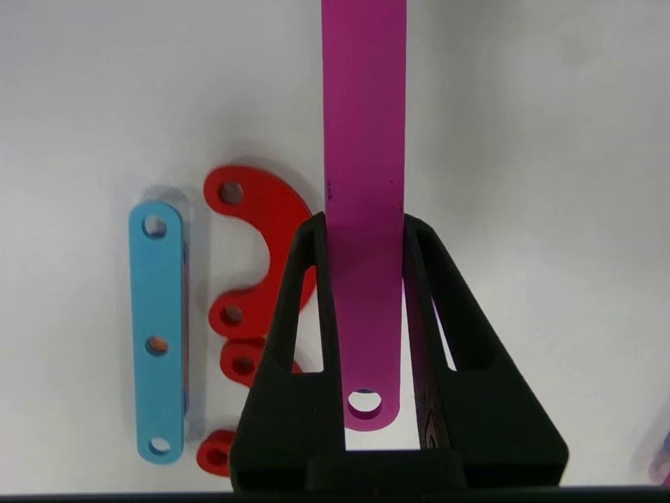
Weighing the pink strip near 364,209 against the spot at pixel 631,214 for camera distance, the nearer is the pink strip near 364,209.
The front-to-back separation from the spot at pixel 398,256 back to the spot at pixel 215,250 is 6.5 cm.
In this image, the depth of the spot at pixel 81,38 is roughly 16.3 cm.
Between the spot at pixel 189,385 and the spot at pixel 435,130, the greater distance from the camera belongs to the spot at pixel 189,385.
